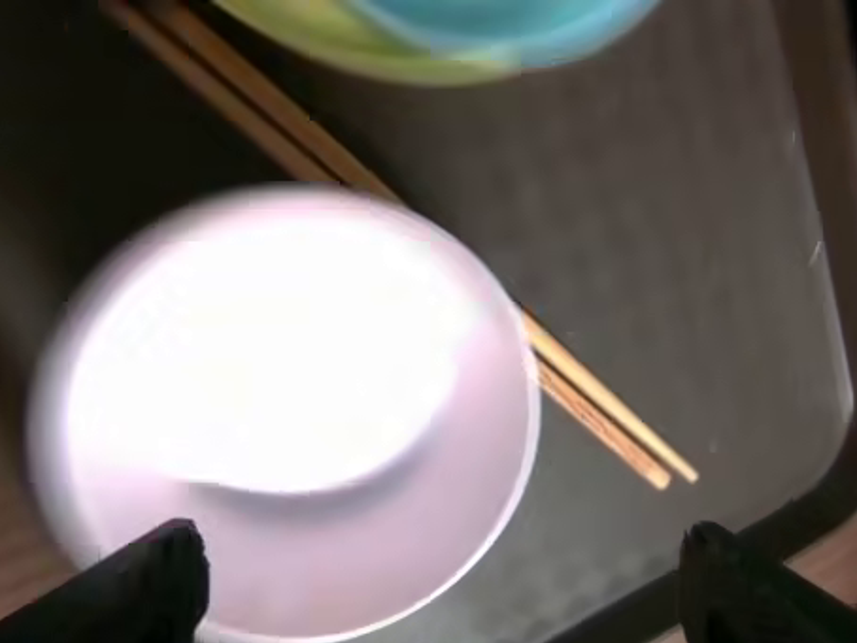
> From the tips of the fingers, how far forward along the approach axis is the chopsticks at (591, 400)?
Options: 122 millimetres | 242 millimetres
122 millimetres
> Along the gripper's forward direction, how far do the fingertips have left to the pink bowl at (289, 415)?
Options: 570 millimetres | 297 millimetres | 155 millimetres | 81 millimetres
81 millimetres
> Relative to the hand, does the chopsticks at (591, 400) fall on the left or right?
Options: left | right
right
> Does the end effector have to travel left to line up with the pink bowl at (289, 415)?
Options: Yes | No
Yes
